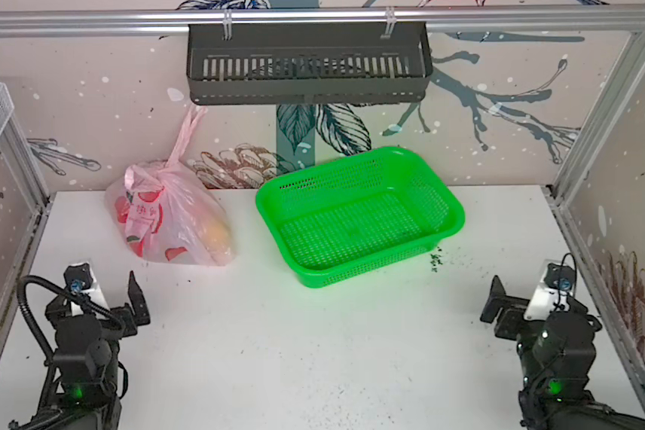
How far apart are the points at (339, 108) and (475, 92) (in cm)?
27.7
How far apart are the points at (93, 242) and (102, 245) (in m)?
0.029
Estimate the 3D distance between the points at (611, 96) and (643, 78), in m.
0.061
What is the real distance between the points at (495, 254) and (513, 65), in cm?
37.7
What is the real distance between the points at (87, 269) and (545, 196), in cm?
102.3
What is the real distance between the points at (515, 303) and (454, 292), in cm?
28.9
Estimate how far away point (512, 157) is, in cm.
123.1
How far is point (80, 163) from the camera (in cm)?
123.1
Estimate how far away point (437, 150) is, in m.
1.216
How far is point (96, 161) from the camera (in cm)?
123.6
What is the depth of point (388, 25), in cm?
94.5
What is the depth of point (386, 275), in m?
1.104
